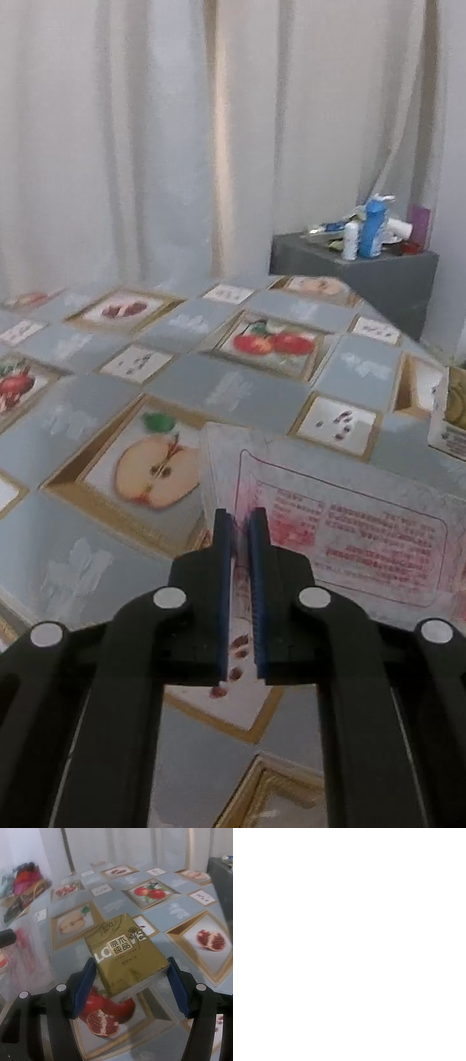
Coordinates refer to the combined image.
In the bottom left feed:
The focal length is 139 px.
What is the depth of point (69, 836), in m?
1.027
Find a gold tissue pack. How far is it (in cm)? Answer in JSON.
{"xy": [122, 949], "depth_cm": 11.1}
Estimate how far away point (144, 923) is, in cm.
27.0
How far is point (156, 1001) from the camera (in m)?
0.158
